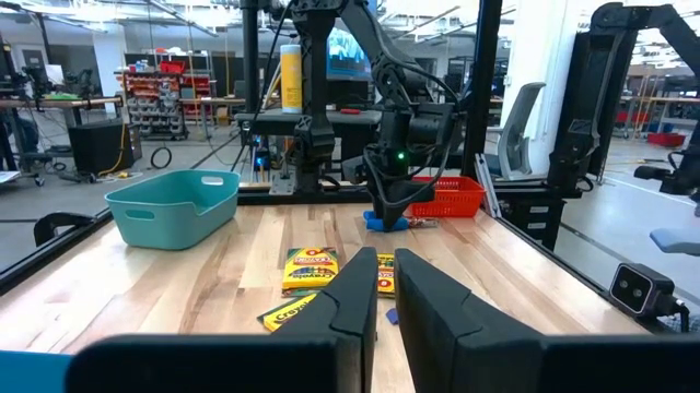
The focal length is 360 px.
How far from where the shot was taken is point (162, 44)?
3.704 meters

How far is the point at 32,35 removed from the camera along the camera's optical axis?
3439 millimetres

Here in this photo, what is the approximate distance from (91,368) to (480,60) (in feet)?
2.473

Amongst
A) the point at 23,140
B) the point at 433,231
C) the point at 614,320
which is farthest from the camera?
the point at 23,140

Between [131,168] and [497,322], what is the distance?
3894mm

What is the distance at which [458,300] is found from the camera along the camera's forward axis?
0.233ft

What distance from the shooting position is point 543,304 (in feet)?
1.304

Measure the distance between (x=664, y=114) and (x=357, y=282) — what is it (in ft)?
15.100

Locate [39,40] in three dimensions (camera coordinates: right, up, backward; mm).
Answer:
(-3112, 1583, -3488)

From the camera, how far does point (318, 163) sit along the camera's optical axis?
2.378 feet

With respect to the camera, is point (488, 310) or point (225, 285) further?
point (225, 285)

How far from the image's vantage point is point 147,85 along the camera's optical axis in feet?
11.988

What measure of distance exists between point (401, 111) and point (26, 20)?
183.42 inches

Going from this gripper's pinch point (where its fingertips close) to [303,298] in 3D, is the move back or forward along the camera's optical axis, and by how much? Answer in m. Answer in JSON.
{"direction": "forward", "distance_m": 0.275}

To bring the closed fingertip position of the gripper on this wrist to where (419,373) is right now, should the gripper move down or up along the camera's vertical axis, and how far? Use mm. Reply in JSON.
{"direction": "down", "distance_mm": 20}

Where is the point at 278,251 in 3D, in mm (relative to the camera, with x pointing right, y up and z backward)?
(-102, -71, -486)

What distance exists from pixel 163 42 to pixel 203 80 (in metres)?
0.592

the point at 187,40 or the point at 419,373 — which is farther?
the point at 187,40

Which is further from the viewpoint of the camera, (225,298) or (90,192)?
(90,192)

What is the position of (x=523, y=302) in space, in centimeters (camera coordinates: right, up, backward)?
(19.1, -11.6, -39.5)

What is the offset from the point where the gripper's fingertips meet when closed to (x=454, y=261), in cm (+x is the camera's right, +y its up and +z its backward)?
(12.7, -6.4, -36.8)

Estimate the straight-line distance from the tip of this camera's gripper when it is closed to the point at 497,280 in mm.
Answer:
380

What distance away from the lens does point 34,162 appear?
10.455 ft

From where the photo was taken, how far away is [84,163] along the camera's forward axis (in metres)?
3.126

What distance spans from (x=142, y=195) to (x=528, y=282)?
0.569 m

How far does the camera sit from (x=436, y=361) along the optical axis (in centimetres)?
6.7

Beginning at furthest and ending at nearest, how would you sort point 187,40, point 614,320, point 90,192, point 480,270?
point 187,40 → point 90,192 → point 480,270 → point 614,320
